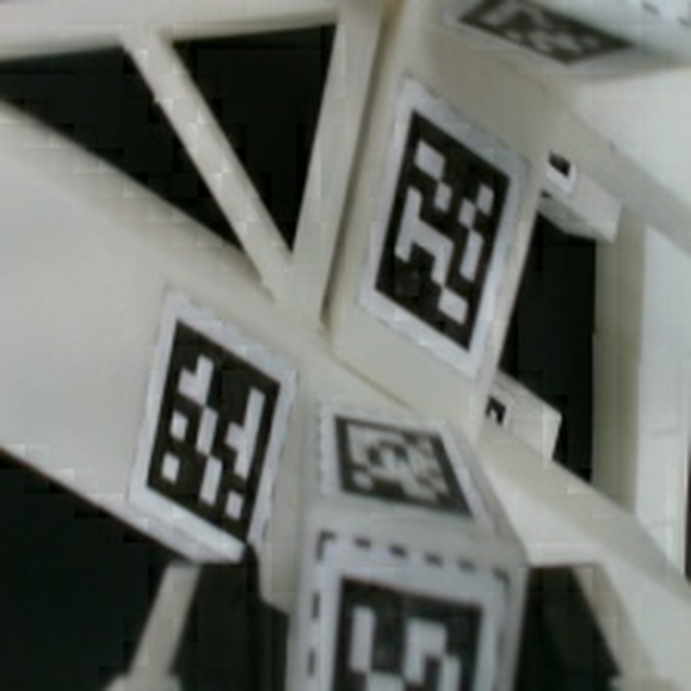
In reality, the square tag at (220, 405) is 1.0 inches wide.
distance from the square tag at (220, 405) to the white bar at (168, 75) is roughly 1.4 inches
